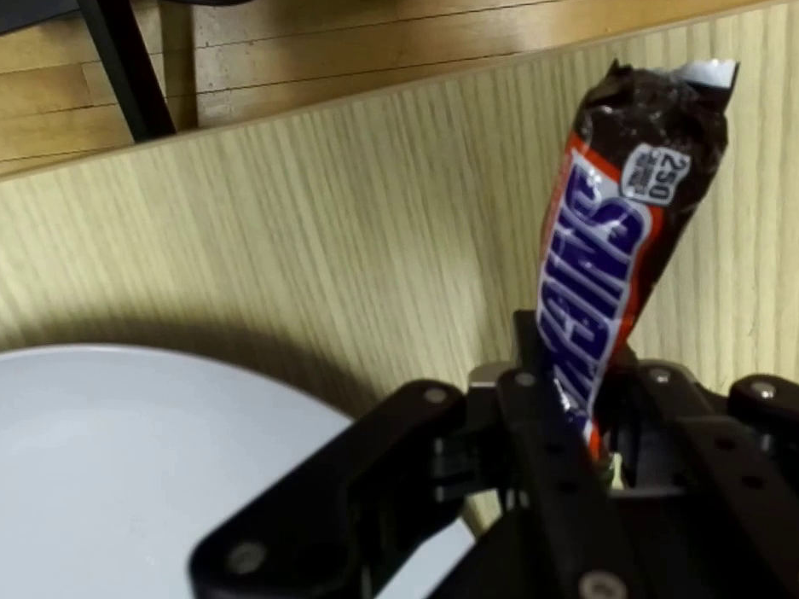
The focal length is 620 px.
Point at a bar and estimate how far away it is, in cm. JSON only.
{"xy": [612, 233], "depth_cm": 11.4}
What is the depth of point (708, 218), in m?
0.190
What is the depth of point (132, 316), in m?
0.206
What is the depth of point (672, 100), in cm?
10.3
